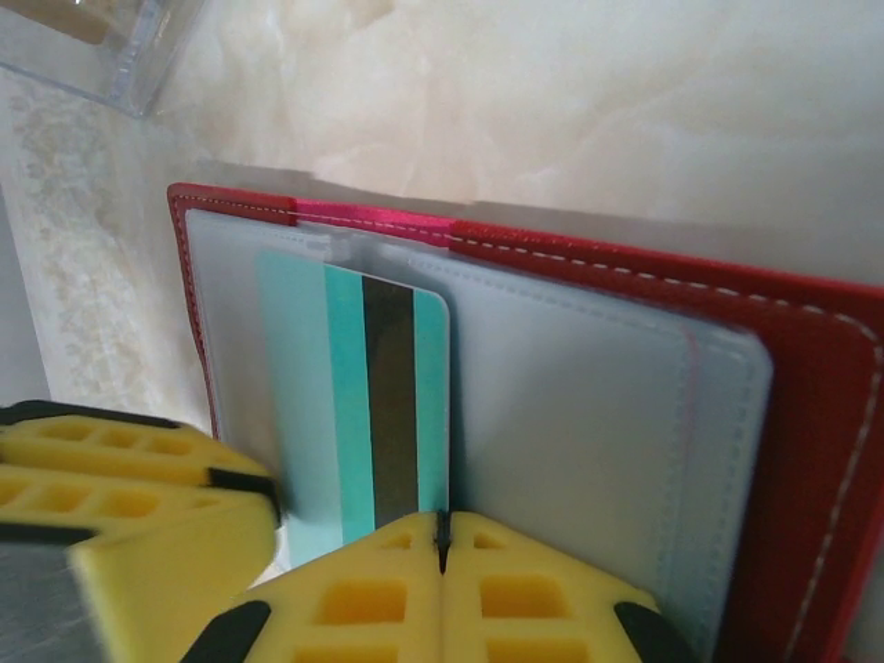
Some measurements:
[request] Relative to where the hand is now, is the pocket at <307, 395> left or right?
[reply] My answer: left.
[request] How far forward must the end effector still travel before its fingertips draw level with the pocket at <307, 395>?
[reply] Approximately 0.029 metres.
